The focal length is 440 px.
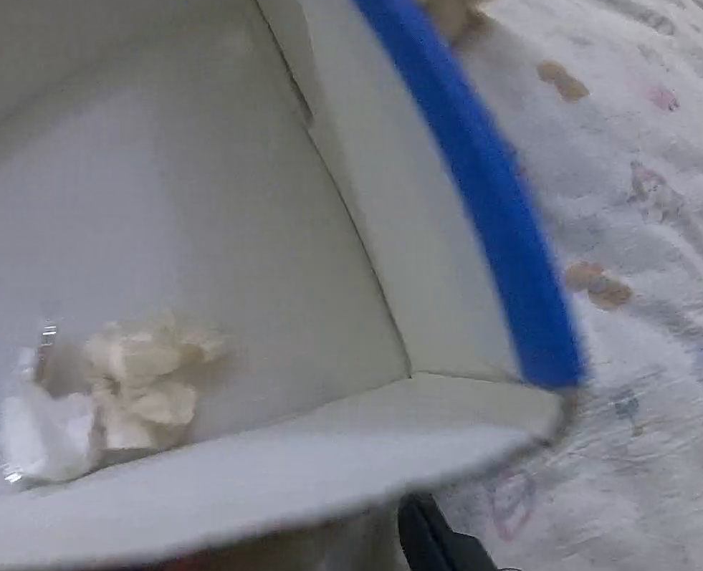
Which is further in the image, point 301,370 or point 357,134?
point 301,370

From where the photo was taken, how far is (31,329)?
16.2 cm

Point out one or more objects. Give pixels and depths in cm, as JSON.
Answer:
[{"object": "cream scrunchie", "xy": [147, 374], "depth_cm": 12.0}]

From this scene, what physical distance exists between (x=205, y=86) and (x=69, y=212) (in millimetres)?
87

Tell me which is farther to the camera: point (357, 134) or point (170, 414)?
point (170, 414)

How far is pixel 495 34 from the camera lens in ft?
0.708

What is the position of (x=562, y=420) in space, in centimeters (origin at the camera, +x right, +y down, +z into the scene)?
(2.2, 1.2, 4.0)

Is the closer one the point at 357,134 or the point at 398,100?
the point at 398,100

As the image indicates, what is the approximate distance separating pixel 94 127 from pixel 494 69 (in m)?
0.204

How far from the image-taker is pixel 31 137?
0.621 feet

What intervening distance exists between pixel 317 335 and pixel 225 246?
51mm

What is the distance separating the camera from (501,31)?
0.216 m

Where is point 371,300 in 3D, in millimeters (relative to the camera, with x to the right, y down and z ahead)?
(7, 5, 161)

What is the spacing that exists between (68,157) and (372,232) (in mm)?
158

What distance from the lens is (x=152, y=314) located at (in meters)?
0.161

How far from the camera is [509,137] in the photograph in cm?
19.3

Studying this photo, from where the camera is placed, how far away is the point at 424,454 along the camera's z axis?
0.047 meters

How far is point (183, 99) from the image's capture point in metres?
0.185
